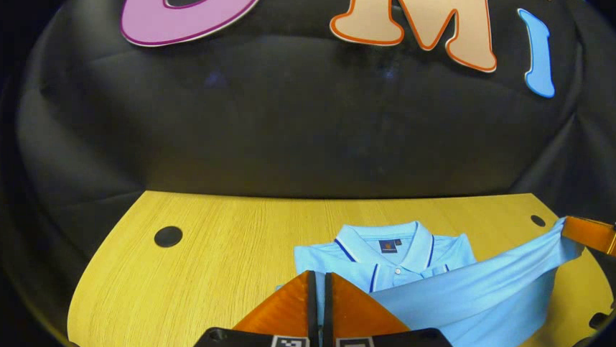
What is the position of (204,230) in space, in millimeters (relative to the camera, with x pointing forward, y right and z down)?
(335, -170, 104)

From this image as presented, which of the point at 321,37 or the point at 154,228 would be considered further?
the point at 154,228

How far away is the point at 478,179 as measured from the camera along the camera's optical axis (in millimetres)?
417

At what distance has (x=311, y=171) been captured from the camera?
391 millimetres

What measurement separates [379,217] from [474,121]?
27.7cm

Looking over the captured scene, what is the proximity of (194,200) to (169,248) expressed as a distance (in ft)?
0.427

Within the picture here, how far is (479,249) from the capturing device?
0.962 feet

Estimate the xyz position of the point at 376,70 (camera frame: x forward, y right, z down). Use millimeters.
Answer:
(292, 97, -172)

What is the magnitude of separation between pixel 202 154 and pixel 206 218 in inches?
4.80

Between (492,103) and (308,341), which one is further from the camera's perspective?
(492,103)

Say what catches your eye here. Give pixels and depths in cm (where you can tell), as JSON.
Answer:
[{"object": "wooden table", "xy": [210, 276], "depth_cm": 25.7}, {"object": "light blue polo shirt", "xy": [439, 290]}]

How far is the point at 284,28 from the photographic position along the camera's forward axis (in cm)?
25.4

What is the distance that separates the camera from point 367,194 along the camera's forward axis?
1.411 feet

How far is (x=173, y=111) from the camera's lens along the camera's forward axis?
301 millimetres

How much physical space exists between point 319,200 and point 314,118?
7.04 inches

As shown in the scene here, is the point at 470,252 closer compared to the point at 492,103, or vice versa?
the point at 470,252

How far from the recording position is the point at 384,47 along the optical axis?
0.271 meters

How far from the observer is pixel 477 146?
0.366 metres
